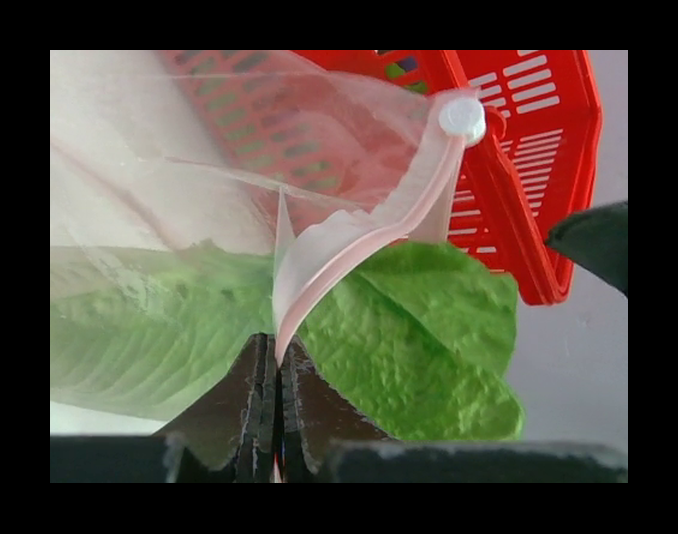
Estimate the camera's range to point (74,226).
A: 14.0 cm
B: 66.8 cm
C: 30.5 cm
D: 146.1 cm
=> C
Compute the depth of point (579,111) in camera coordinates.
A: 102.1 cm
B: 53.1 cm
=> B
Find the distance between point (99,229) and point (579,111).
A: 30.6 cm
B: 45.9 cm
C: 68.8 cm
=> B
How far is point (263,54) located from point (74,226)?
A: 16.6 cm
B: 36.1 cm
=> A
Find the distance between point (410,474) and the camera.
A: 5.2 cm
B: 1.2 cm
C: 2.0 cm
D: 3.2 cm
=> D
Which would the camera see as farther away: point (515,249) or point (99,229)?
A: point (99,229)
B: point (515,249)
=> B
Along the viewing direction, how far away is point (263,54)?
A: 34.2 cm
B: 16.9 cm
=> A
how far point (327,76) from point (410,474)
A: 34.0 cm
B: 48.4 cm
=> A
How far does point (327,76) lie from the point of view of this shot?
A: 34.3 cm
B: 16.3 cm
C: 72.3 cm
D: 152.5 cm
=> A
